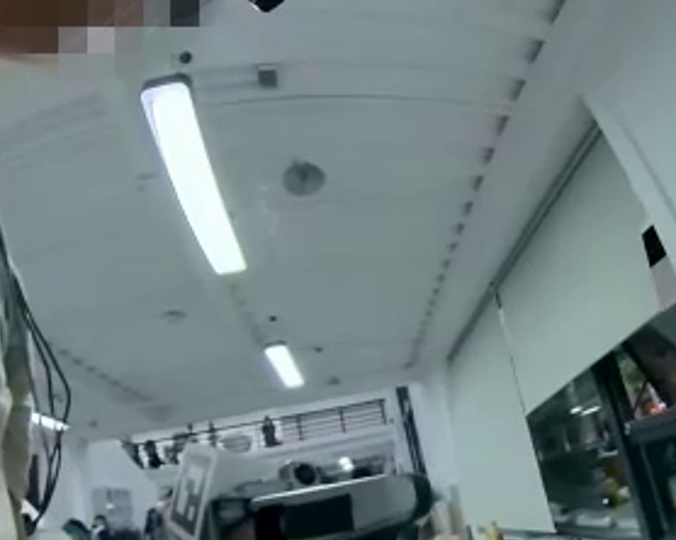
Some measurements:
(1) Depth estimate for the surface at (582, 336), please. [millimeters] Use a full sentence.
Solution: From the viewpoint of this photo, the surface at (582, 336) is 1764 mm away.
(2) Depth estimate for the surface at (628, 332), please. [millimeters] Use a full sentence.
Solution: From the viewpoint of this photo, the surface at (628, 332) is 1397 mm away.
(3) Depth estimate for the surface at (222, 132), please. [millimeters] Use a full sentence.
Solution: From the viewpoint of this photo, the surface at (222, 132) is 2085 mm away.
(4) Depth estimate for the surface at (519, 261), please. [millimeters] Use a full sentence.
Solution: From the viewpoint of this photo, the surface at (519, 261) is 2541 mm away.
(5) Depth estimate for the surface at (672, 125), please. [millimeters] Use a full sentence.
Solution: From the viewpoint of this photo, the surface at (672, 125) is 960 mm away.
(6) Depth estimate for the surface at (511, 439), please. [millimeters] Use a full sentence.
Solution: From the viewpoint of this photo, the surface at (511, 439) is 2605 mm away.
